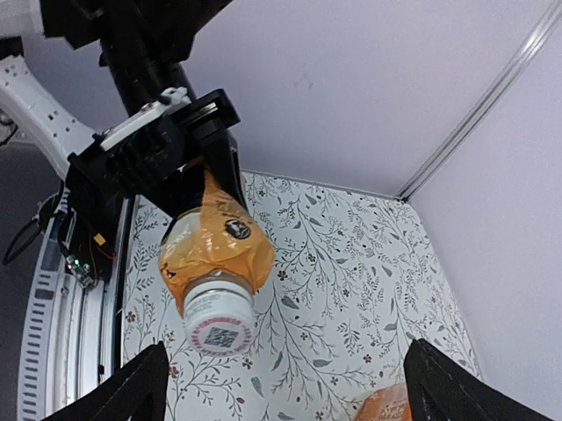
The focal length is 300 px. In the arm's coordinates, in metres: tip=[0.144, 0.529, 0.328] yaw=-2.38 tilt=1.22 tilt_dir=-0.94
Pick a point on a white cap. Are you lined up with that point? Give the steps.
White cap: pixel (219, 306)
Going straight down, the gripper lands at: (205, 412)
Error right in the image ≈ -0.024 m, ignoring height (the point only appears right of the landing spot because of the viewpoint)
Error up in the image ≈ 0.021 m
Image right, in the arm's axes = (cos(yaw), sin(yaw)) = (cos(-2.38), sin(-2.38)) = (-0.724, -0.690)
Image up, in the arm's axes = (-sin(yaw), cos(yaw)) = (0.690, -0.724)
Move = error right * image right + error up * image up = -0.024 * (-0.724, -0.690) + 0.021 * (0.690, -0.724) = (0.032, 0.001) m
Goal = tip + move = (0.144, 0.529) + (0.032, 0.001) = (0.176, 0.530) m
Length of the move = sqrt(0.032^2 + 0.001^2) = 0.032 m
Lined up (within 0.02 m)? 0.032 >= 0.02, so no
